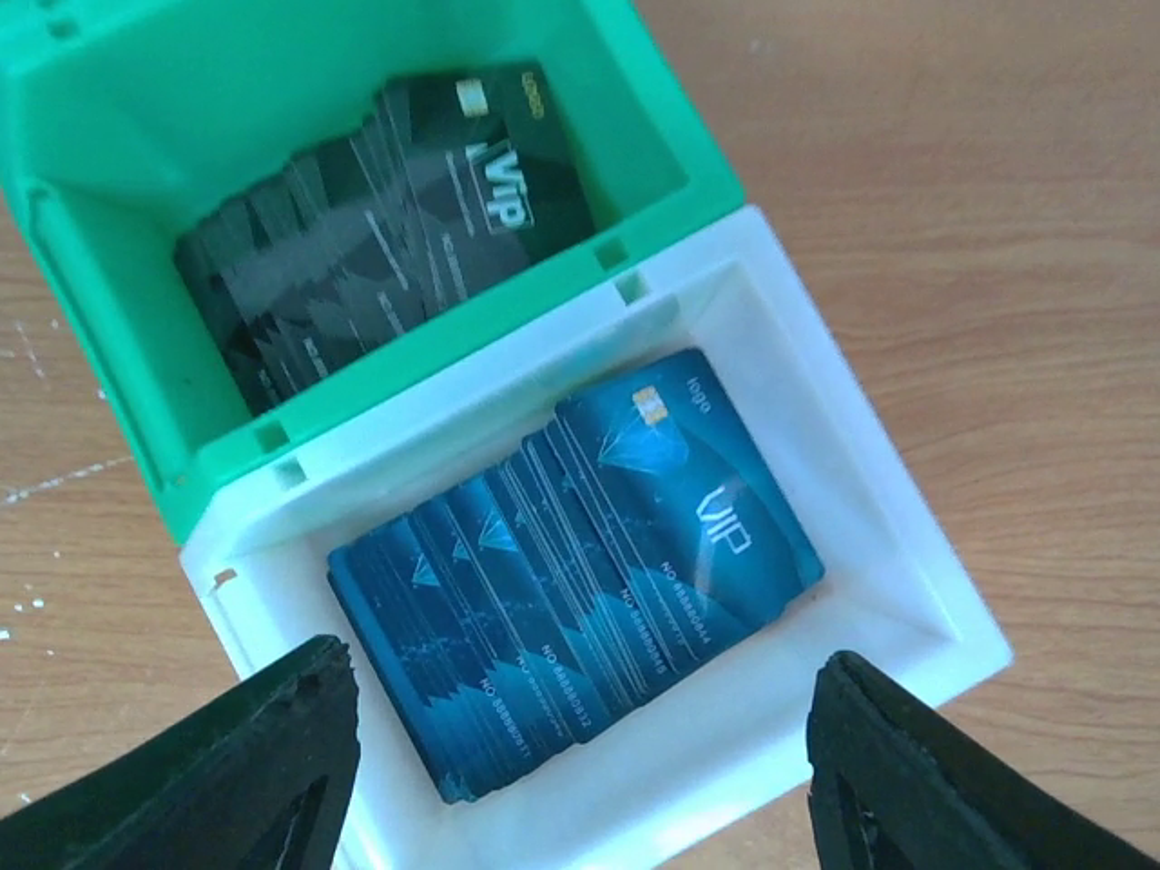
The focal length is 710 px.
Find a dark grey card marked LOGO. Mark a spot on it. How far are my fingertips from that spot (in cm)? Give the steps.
Where the fingertips would meet: at (590, 673), depth ≈ 9.6 cm
Dark grey card marked LOGO: at (501, 185), depth ≈ 22.8 cm
Ahead = object depth − fingertip depth = 22.8 − 9.6 = 13.2 cm
Right of the fingertips ≈ -2.7 cm
Down from the fingertips ≈ -11.2 cm
Distance = √(ahead² + right² + down²) = √(13.2² + (-2.7)² + (-11.2)²) = 17.5 cm
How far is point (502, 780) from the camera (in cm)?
21.2
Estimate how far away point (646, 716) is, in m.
0.206
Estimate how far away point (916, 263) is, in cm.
24.6
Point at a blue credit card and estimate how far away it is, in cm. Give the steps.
Location: (662, 444)
Edge pixels: (616, 379), (757, 628)
Size in the image = √((757 − 616)² + (628 − 379)²) = 286 px
Actual size ≈ 8.8 cm
Depth = focal length × actual size ÷ size in the image = 710 × 8.8 ÷ 286 = 21.8 cm
